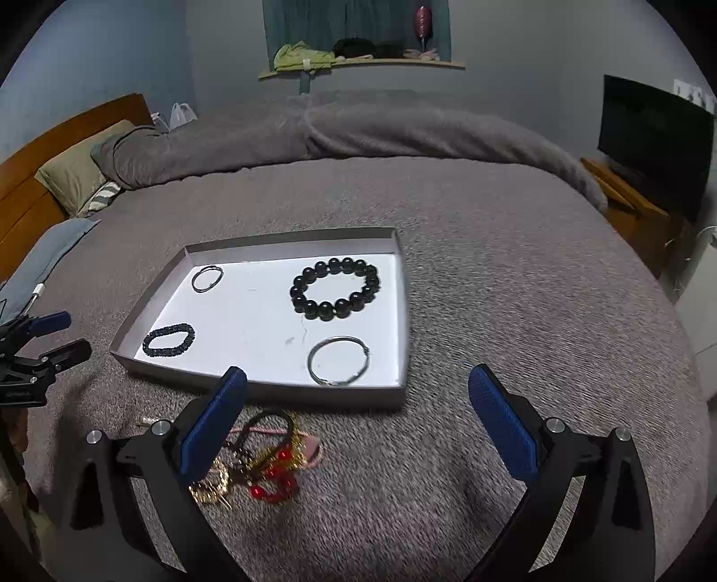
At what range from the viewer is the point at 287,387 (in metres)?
0.17

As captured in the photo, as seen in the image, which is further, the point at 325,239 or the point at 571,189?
the point at 571,189

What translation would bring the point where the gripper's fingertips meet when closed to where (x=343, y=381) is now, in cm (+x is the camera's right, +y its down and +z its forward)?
(-1.0, 3.1, 7.4)

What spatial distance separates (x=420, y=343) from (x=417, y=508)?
0.13 m

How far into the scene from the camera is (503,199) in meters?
0.41

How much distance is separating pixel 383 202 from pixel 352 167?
0.20 m

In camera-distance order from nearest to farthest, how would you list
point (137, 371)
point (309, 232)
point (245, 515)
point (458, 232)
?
point (245, 515) → point (137, 371) → point (309, 232) → point (458, 232)

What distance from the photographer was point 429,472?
0.14m

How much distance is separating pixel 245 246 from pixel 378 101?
0.95 m

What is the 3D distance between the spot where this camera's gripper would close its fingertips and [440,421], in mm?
87

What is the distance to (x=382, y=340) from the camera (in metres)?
0.23

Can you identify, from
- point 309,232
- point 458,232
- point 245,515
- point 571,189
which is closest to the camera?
point 245,515

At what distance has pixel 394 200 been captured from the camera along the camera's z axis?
42.5 cm

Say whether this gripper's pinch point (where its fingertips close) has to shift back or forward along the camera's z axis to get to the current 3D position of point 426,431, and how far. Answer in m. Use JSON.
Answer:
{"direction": "forward", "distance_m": 0.036}

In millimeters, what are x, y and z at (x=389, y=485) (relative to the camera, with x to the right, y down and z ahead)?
(21, 121, 142)

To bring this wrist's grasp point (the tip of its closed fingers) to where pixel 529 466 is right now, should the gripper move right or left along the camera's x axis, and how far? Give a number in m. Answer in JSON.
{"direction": "right", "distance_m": 0.048}

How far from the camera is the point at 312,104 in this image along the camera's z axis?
3.120ft

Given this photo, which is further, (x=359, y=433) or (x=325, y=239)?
(x=325, y=239)

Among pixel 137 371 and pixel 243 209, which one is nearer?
pixel 137 371

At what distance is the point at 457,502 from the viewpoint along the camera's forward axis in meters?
0.13

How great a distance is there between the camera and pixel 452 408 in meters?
0.17

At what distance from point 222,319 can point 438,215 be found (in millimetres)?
316

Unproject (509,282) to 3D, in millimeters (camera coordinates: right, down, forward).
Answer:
(163, -12, 260)

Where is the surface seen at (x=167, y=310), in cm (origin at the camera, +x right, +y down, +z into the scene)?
(-23.5, 2.1, 28.8)

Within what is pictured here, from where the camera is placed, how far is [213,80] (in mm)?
1618

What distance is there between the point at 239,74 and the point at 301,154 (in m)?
1.94

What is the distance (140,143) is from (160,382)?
130.1cm
